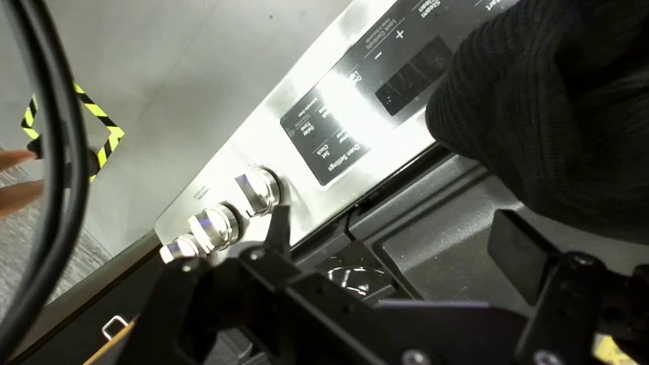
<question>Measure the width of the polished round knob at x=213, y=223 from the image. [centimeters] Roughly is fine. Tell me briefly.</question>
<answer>About 5 centimetres.</answer>
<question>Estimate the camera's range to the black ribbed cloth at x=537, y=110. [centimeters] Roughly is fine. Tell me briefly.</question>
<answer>Looks like 16 centimetres.</answer>
